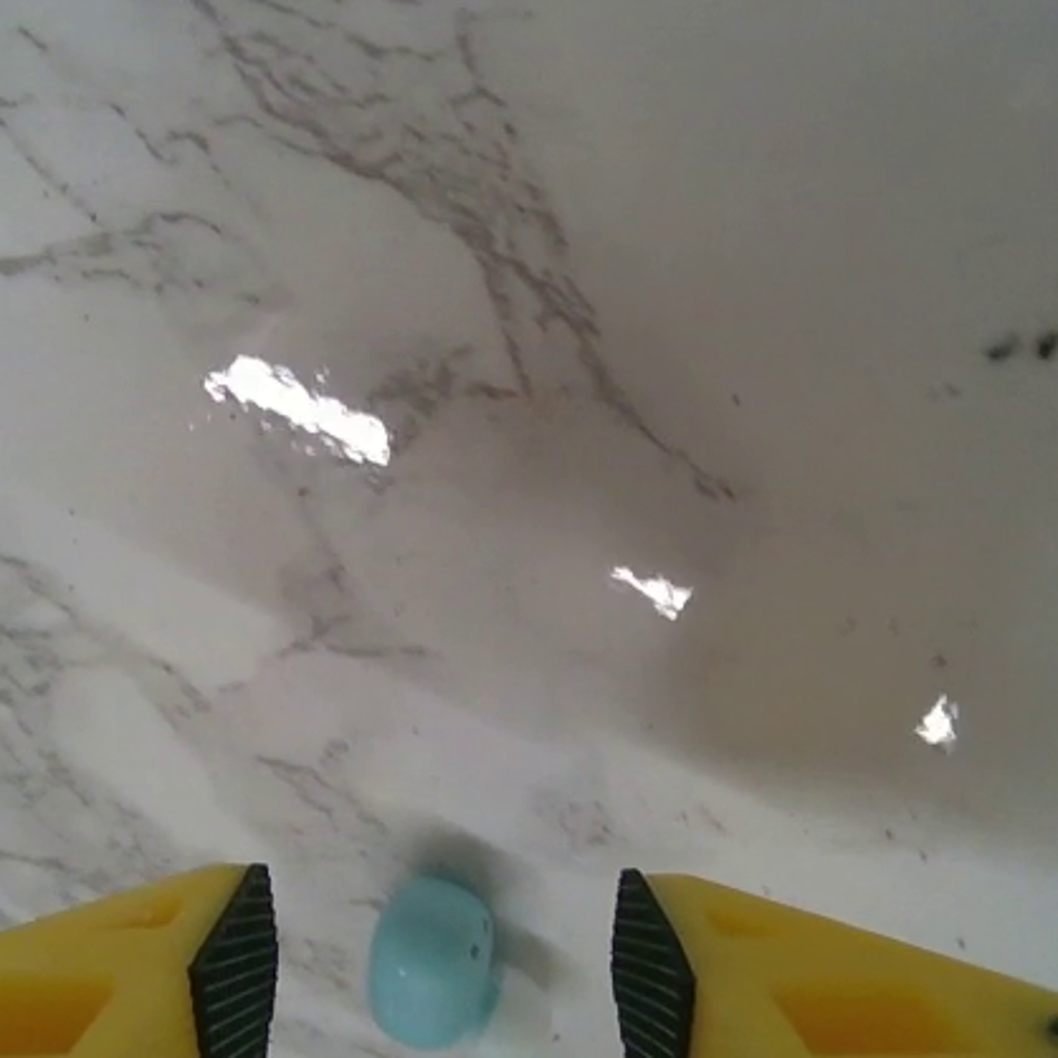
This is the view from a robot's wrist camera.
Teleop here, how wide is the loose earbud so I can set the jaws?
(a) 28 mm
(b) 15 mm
b

